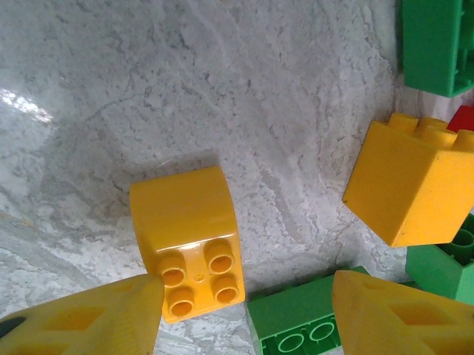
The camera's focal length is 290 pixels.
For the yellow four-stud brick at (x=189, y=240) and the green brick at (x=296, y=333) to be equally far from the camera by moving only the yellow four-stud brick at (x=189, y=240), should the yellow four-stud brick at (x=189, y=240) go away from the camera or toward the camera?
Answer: away from the camera
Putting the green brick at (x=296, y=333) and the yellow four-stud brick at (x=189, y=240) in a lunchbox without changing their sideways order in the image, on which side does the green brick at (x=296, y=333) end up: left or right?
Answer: right
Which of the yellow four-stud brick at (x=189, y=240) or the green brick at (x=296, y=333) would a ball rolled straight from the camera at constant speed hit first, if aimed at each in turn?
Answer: the yellow four-stud brick
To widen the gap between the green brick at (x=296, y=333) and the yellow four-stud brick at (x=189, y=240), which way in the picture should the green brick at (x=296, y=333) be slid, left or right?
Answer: right
